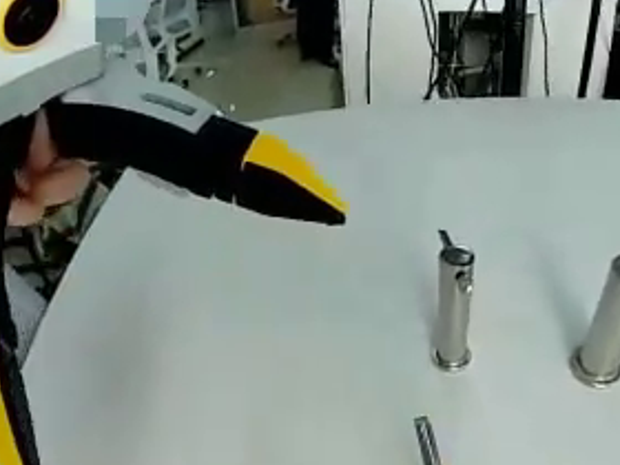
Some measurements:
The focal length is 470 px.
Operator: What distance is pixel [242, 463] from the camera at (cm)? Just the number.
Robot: 18.0
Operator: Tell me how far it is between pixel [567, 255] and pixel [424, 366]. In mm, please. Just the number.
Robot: 122
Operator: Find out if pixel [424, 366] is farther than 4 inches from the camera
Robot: yes
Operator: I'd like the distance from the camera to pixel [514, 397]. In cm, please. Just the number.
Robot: 18.1
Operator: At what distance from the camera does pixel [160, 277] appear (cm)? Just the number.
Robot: 29.7
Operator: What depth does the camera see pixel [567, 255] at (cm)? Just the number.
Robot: 25.1
